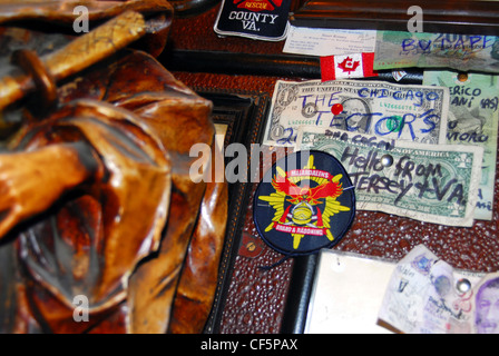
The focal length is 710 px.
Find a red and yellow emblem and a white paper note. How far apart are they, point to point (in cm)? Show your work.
Red and yellow emblem: at (304, 201), depth ≈ 59.4 cm
White paper note: at (329, 41), depth ≈ 66.1 cm
Difference across the image ≈ 14.9 cm
Depth difference = 66.1 - 59.4 = 6.7 cm
Straight-line distance = √(difference across the image² + depth difference²) = √(14.9² + 6.7²) = 16.3 cm
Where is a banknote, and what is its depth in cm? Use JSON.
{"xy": [403, 174], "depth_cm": 59.5}
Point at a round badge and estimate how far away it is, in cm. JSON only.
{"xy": [304, 204], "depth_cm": 59.3}
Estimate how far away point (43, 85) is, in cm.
46.3
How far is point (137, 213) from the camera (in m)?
0.444
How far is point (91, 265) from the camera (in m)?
0.450
